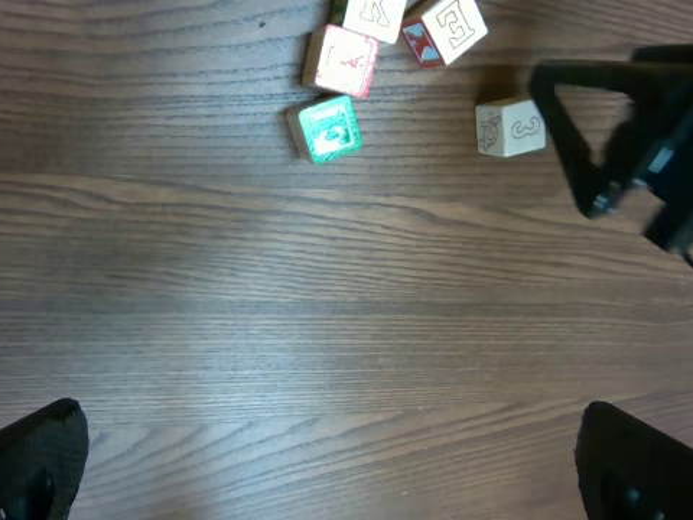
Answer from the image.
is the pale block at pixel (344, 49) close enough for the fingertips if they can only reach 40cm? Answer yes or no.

Yes

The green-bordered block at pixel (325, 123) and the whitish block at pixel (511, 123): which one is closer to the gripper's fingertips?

green-bordered block

